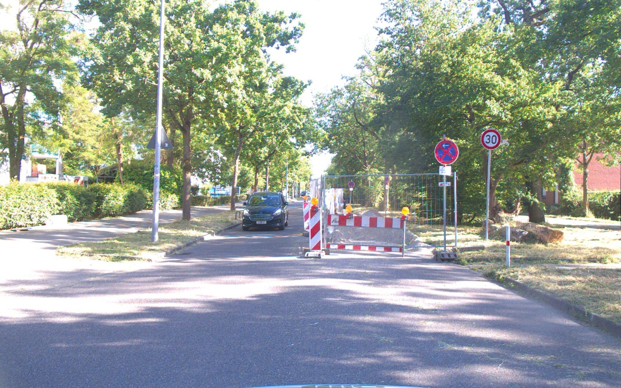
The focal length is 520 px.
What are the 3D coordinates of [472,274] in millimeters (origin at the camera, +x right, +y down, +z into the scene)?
(3213, 1625, 10678)

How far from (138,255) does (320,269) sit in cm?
487

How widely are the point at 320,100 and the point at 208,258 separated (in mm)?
43677

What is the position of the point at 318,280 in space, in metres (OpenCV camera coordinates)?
(0.05, 1.54, 9.44)

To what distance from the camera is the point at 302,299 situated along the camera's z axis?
7584 millimetres

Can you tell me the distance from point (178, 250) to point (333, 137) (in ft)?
125

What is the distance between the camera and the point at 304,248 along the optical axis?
14976mm

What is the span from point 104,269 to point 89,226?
1042 cm

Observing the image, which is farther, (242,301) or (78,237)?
(78,237)

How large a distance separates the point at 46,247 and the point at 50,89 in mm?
12819

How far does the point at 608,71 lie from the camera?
15134 millimetres

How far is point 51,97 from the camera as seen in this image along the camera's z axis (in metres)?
26.0

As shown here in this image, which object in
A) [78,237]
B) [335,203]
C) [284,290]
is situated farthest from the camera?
[335,203]

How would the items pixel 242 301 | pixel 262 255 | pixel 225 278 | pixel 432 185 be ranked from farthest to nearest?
pixel 432 185 > pixel 262 255 > pixel 225 278 > pixel 242 301

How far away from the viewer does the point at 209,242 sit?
17.8m

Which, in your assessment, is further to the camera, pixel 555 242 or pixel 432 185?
pixel 432 185

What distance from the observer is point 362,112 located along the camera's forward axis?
151ft

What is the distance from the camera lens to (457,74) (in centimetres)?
2421

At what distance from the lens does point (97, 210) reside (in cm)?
2514

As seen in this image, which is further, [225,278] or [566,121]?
[566,121]

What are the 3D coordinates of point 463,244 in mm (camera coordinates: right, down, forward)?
(3894, 1350, 13715)

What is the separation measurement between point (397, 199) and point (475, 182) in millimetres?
18553

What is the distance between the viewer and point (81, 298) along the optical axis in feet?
26.6
